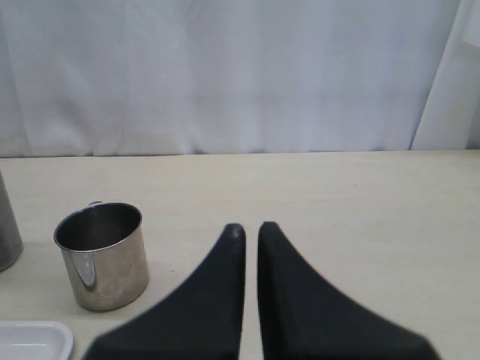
What would a ruler say the steel mug at x=99, y=239 is, lengthwise?
Options: 113 mm | 68 mm | 188 mm
Answer: 113 mm
